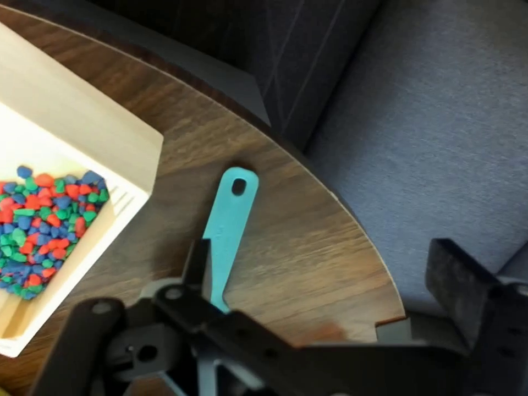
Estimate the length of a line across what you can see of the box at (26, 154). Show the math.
Real size: about 15.1 cm
Edges: (26, 42), (26, 344)
Size in the image = 344 - 42 = 302 px
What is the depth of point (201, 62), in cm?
108.1
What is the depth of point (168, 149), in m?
0.23
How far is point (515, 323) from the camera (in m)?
0.09
